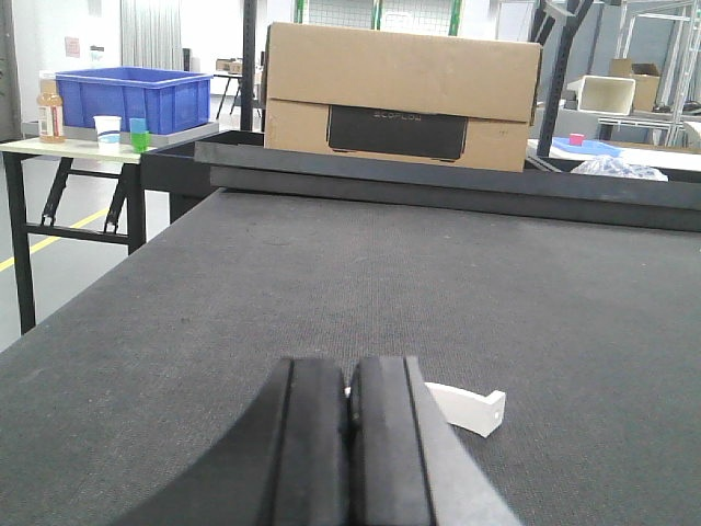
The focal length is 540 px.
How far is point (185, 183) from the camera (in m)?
1.36
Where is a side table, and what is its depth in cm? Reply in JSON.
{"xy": [67, 148], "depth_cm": 139.1}
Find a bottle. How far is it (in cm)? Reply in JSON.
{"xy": [50, 110], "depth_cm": 139.8}
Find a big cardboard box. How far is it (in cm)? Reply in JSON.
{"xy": [400, 93], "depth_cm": 93.0}
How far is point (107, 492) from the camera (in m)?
0.31
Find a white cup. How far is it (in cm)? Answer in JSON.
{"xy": [107, 129], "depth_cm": 141.2}
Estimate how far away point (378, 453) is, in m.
0.08
